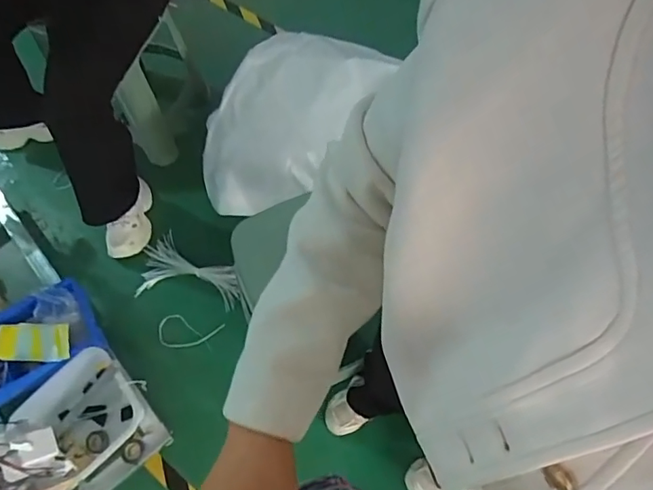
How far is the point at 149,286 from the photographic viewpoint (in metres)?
1.512

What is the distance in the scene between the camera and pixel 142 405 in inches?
48.71

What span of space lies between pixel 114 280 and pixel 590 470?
148.7 centimetres

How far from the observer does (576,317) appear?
220 millimetres

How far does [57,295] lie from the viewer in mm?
1323

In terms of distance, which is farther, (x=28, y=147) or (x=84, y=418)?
(x=28, y=147)

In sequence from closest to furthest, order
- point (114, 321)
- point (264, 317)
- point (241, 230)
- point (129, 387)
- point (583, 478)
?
point (583, 478), point (264, 317), point (241, 230), point (129, 387), point (114, 321)

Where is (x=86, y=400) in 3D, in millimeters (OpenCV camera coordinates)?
(-605, 392, 1285)

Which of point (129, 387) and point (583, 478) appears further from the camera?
point (129, 387)

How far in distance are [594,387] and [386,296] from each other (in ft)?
0.406

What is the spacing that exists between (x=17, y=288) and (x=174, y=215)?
0.491 m

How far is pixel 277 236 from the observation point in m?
1.107

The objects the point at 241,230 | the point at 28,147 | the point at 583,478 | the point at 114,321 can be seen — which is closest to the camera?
the point at 583,478

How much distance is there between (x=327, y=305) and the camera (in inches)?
14.59

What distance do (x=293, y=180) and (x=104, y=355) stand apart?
2.269 ft

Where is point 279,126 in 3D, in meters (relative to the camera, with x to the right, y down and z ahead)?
(-0.129, -0.324, 1.409)

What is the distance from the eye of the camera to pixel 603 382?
215mm

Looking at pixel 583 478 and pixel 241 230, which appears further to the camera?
pixel 241 230

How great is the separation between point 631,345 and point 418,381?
132 millimetres

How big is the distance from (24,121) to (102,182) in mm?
640

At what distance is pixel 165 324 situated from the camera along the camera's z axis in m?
1.443

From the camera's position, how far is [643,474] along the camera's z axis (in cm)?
22.1

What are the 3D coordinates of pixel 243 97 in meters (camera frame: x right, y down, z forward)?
(-0.221, -0.393, 1.370)
